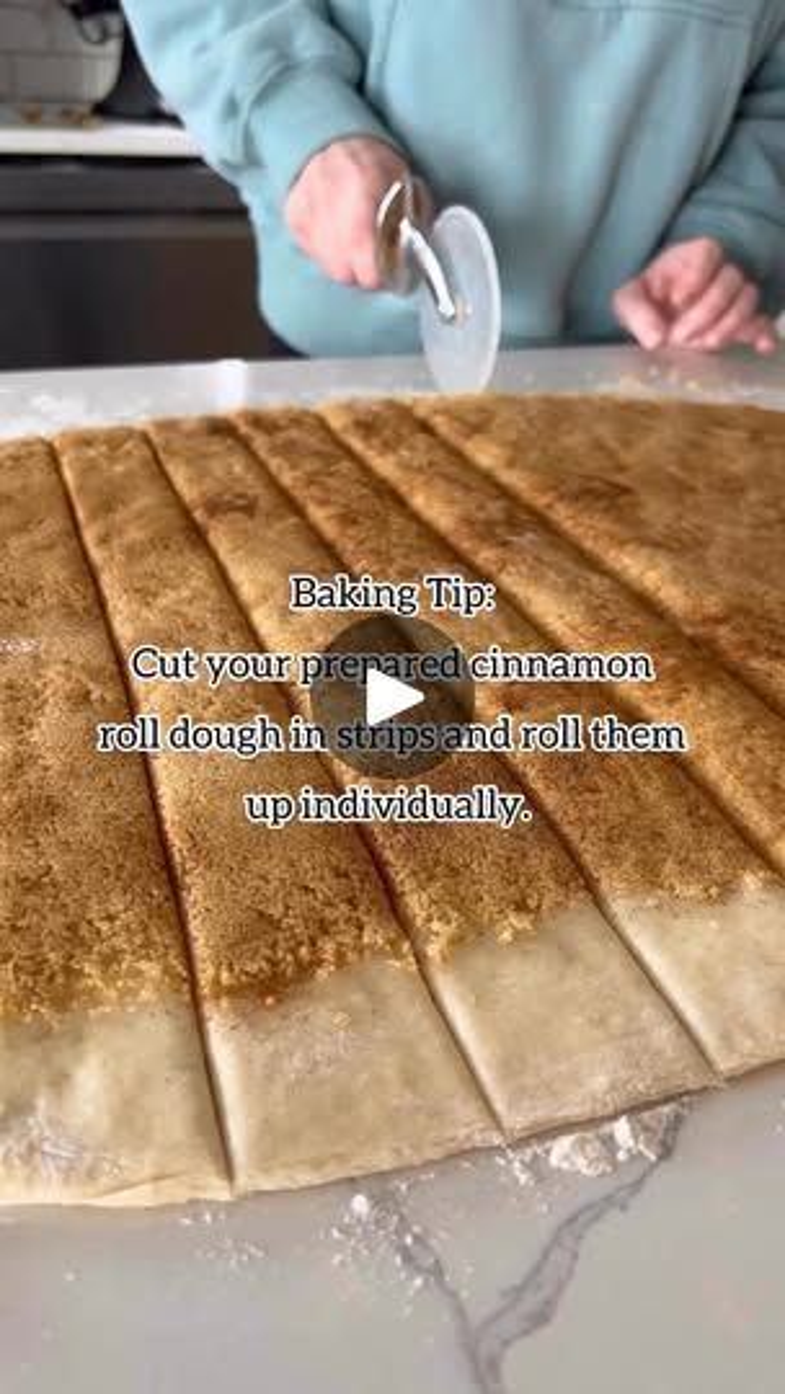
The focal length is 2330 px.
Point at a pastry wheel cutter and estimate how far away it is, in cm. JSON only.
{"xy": [442, 282], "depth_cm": 129.0}
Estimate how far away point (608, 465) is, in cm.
119.4
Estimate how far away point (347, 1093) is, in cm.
76.6
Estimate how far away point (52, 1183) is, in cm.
73.9
